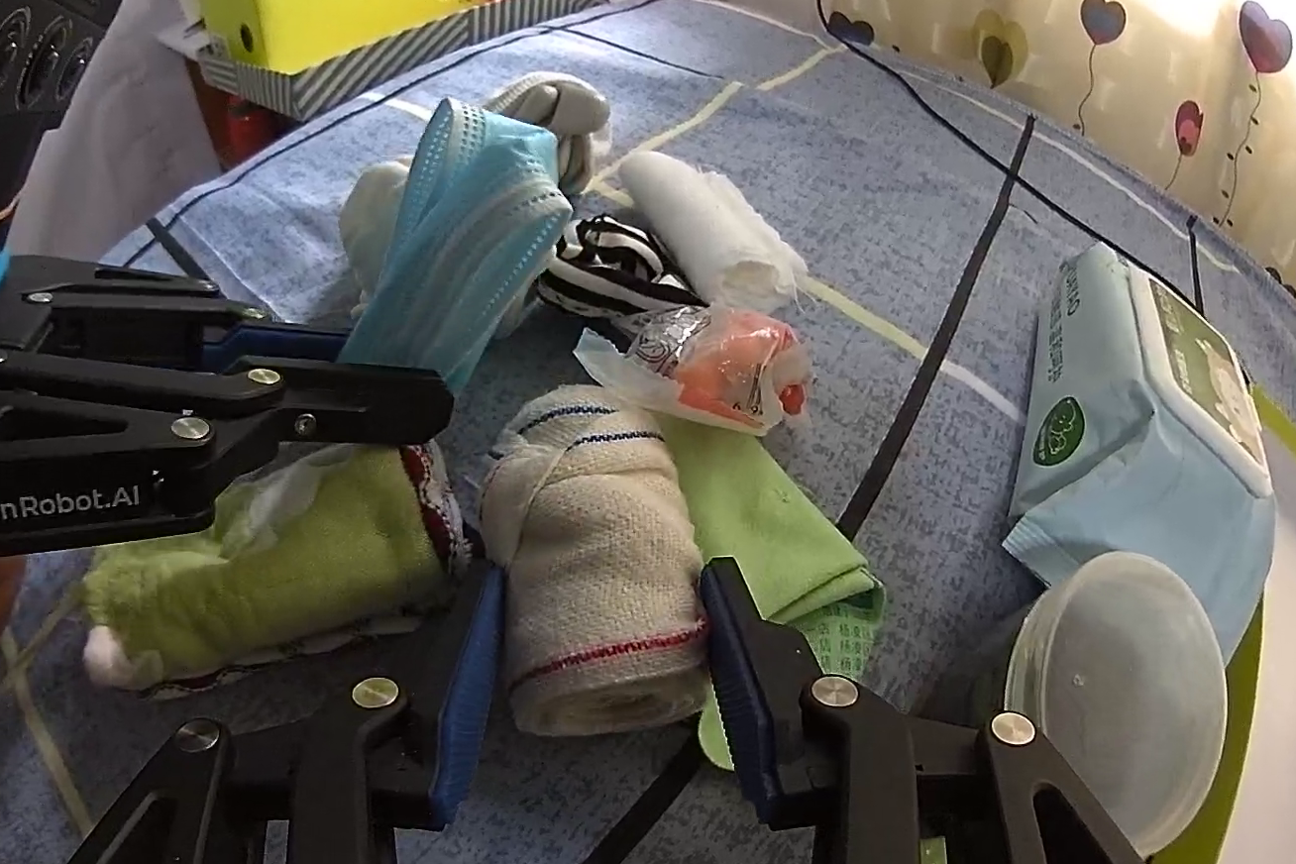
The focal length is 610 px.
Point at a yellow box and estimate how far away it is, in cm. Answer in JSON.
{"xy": [288, 19], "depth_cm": 33.4}
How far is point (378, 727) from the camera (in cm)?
7.0
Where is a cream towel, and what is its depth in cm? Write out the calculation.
Pixel: (586, 515)
Edges: (507, 574), (694, 542)
Apparent size = √((694 - 507)² + (574 - 542)²) = 190 px
True size ≈ 3.7 cm
Distance = focal length · true size / apparent size = 610 · 3.7 / 190 = 11.9 cm
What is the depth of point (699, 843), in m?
0.117
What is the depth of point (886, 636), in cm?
14.7
